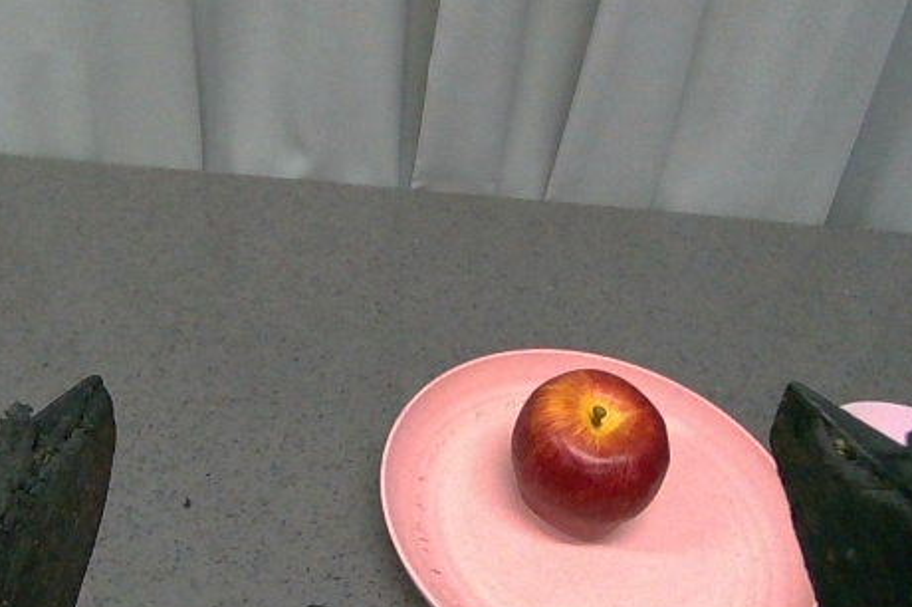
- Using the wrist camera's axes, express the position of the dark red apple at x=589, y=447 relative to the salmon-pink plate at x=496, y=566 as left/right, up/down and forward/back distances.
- 4.4 cm to the right, then 6.4 cm up, then 1.3 cm back
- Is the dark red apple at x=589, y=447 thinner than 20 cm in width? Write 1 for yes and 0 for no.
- 1
